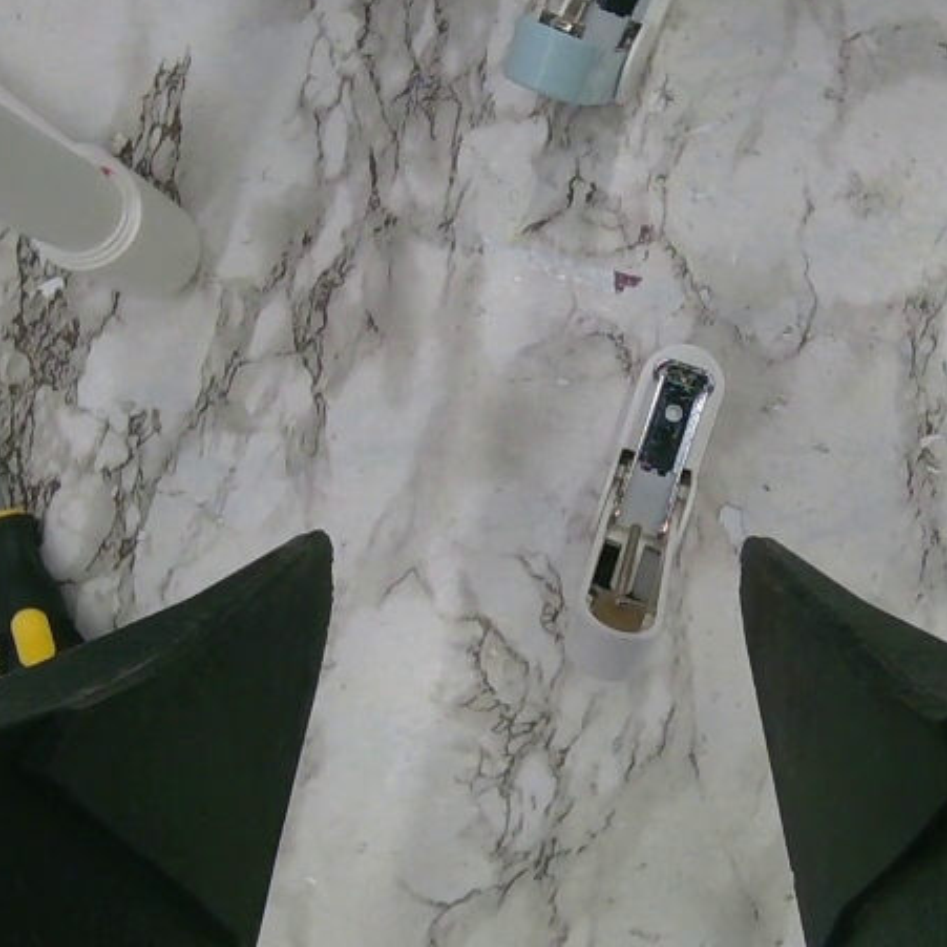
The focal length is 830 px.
Which way is the pale blue-green stapler near x=586, y=53 from the fingertips, left or right, and how far?
Answer: 1.1 centimeters right.
How distant is the yellow-handled screwdriver near x=34, y=626 from the gripper fingertips?
Answer: About 19.9 centimeters.
So how far away from us is the pale blue-green stapler near x=586, y=53 in this picture?
Answer: About 21.0 centimeters.
